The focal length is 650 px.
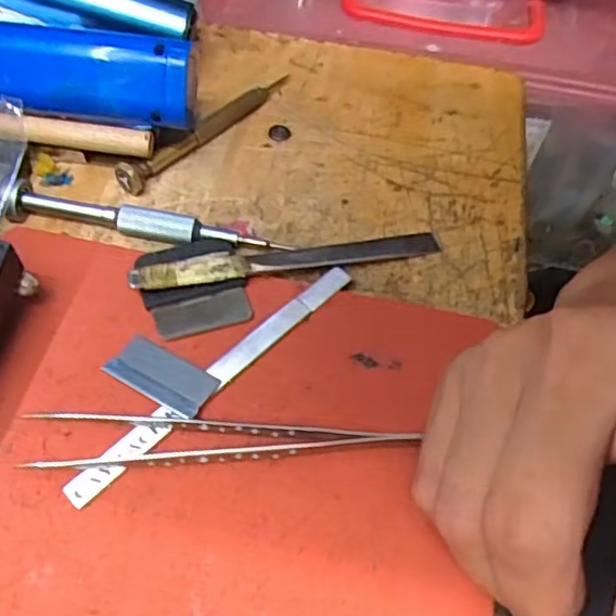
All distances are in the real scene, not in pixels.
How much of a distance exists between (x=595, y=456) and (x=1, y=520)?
16.4 centimetres

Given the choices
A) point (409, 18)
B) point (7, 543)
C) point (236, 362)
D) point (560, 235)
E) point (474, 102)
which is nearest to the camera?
point (7, 543)

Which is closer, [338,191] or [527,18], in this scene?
[338,191]

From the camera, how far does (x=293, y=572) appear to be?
0.193 meters

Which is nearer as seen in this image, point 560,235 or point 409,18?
point 409,18

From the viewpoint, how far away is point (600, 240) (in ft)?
1.707

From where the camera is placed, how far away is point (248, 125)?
309 mm

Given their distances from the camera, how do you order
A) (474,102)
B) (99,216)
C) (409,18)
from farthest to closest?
(409,18) > (474,102) > (99,216)

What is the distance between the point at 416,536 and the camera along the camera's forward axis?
201 mm

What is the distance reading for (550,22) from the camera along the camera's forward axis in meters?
0.435

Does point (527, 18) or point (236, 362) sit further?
point (527, 18)

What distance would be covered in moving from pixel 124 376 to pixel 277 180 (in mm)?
116

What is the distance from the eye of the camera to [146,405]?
0.216m

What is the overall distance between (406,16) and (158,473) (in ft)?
1.122

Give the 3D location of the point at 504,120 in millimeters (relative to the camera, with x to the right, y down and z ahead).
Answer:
(96, -92, 325)

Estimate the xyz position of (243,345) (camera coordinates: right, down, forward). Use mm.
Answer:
(-23, 13, 232)

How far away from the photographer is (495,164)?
0.308 metres

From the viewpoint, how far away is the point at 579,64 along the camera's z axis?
41.9cm

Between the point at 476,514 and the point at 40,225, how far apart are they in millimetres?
202

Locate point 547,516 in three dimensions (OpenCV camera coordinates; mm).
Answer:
(54, 47, 152)

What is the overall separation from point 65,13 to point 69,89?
0.071 meters

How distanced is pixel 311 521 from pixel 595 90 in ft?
1.039

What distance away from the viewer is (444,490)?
0.574ft
